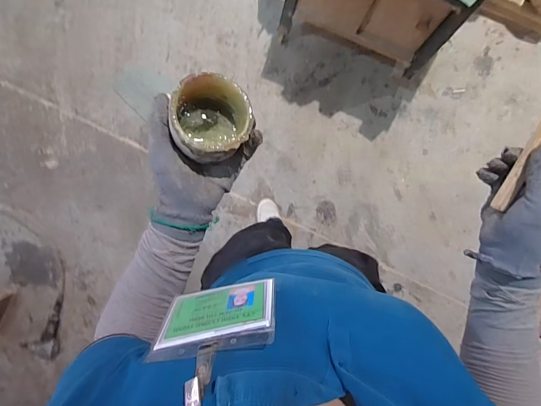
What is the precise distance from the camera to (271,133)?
1381 mm

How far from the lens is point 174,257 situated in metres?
0.373

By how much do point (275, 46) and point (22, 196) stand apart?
3.980ft

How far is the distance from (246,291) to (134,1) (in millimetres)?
1496

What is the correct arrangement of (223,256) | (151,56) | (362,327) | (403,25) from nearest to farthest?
(362,327) < (223,256) < (403,25) < (151,56)

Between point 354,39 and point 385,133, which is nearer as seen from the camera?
point 354,39

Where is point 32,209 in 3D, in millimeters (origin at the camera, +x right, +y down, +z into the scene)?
(-988, 26, 1400)

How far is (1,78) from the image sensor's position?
1.366 metres

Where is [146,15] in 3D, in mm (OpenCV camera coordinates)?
(-508, -768, 1380)

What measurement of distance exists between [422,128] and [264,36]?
757 millimetres

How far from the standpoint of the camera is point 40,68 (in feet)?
4.561

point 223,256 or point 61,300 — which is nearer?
point 223,256

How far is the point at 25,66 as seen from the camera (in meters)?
1.386

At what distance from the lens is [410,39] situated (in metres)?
1.096

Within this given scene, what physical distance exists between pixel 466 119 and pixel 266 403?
1.535 m

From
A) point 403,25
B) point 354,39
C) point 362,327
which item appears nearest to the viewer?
point 362,327

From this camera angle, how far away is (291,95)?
1.381 metres

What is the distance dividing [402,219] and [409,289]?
29.6 cm

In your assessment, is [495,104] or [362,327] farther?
[495,104]

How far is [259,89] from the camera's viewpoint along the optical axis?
138.2cm

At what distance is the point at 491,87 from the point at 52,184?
1874mm

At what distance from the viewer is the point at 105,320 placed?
385 millimetres

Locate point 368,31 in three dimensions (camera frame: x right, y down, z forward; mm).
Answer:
(335, -583, 1148)
